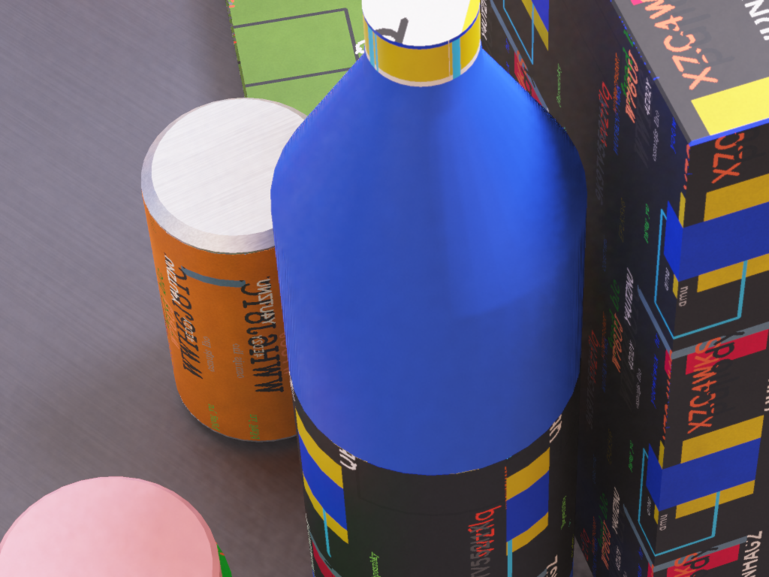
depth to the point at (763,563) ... 34.6 inches
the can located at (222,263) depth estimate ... 35.1 inches
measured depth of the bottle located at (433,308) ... 28.6 inches
